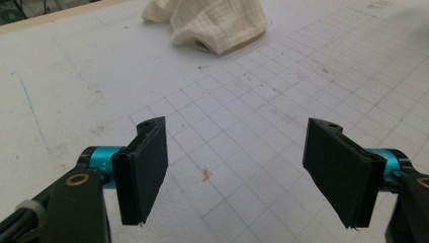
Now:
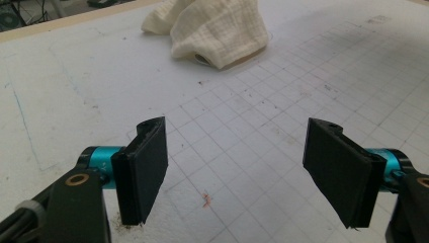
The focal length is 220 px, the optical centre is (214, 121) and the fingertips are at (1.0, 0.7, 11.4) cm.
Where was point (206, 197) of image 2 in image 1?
[206, 173]
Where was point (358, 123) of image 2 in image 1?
[355, 103]
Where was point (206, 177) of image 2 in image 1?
[206, 154]
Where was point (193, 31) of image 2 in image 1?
[193, 18]
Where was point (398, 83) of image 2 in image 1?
[396, 65]
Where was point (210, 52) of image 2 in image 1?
[209, 37]
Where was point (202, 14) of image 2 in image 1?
[201, 1]
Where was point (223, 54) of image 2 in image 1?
[222, 39]
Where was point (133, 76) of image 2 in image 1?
[134, 62]
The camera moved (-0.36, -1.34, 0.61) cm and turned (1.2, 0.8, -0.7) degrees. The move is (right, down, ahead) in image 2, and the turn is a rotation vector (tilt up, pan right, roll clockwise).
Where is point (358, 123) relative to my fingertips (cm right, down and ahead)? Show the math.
In image 1: (355, 103)
Lens distortion: small
Without the rotation = (355, 103) rotated by (-1.2, -0.8, 0.7) degrees = (351, 109)
Parallax in y = 109 − 123 = -14 px
Pixels from centre = 109 − 121 = -12 px
Depth = (focal length × move down − pixels from centre × move ahead) / parallax = (220 × (-1.34) − (-12) × 0.61) / (-14) = (-294.8 − (-7.32)) / (-14) = -287.48 / (-14) = 20.5 cm
Right of the camera = (x − centre x) × depth / focal length = (358 − 214) × 20.5 / 220 = 13.4 cm
Down from the camera = (y − centre y) × depth / focal length = (123 − 121) × 20.5 / 220 = 0.2 cm
Offset = (right, down, depth) − fingertips = (13.4, 0.2, 20.5) − (1.0, 0.7, 11.4) = (12.4, -0.5, 9.1) cm
Between the fingers? no
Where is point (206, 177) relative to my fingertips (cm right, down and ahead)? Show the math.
In image 1: (206, 154)
Lens distortion: small
Without the rotation = (206, 154) rotated by (-1.2, -0.8, 0.7) degrees = (202, 159)
Parallax in y = 159 − 177 = -18 px
Pixels from centre = 159 − 121 = 38 px
Depth = (focal length × move down − pixels from centre × move ahead) / parallax = (220 × (-1.34) − 38 × 0.61) / (-18) = (-294.8 − 23.18) / (-18) = -317.98 / (-18) = 17.7 cm
Right of the camera = (x − centre x) × depth / focal length = (206 − 214) × 17.7 / 220 = -0.6 cm
Down from the camera = (y − centre y) × depth / focal length = (177 − 121) × 17.7 / 220 = 4.5 cm
Offset = (right, down, depth) − fingertips = (-0.6, 4.5, 17.7) − (1.0, 0.7, 11.4) = (-1.6, 3.8, 6.3) cm
Between the fingers? no
